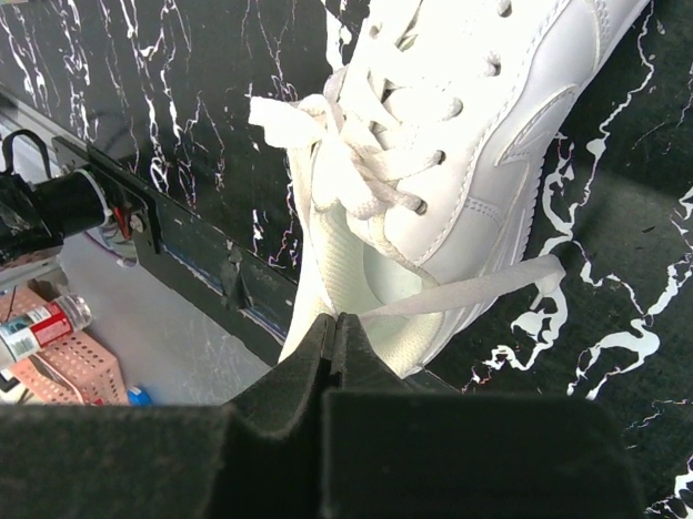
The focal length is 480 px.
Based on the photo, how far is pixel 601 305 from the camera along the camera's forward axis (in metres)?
0.218

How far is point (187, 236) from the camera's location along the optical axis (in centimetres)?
46.6

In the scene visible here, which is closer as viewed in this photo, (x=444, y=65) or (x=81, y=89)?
(x=444, y=65)

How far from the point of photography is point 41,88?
0.539m

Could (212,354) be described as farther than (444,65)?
Yes

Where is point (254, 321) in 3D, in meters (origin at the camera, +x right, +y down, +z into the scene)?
(-0.083, 0.056, 0.443)

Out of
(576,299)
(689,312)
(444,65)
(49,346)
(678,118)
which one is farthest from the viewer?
(49,346)

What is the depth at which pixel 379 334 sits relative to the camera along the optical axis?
18.2 centimetres

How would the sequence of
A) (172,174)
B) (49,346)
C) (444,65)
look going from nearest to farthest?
(444,65) < (172,174) < (49,346)

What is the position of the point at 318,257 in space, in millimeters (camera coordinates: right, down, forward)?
(-8, 0, 144)

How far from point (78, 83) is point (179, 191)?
0.534ft

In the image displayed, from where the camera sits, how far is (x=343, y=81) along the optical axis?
0.144m

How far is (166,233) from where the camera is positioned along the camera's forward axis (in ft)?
1.629

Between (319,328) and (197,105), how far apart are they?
0.946ft

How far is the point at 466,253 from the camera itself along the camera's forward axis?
0.145 m

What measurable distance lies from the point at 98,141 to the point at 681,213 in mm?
512

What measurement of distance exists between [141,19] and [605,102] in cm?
32.9

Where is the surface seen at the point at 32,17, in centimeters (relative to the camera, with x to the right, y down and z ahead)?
(-30.4, -23.6, 47.6)

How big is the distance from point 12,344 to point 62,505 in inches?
34.82

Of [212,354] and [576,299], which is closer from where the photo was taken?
[576,299]

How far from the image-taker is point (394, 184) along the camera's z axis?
13.3 centimetres

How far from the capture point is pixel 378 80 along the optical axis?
5.26 inches

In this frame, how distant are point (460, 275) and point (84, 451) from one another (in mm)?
132
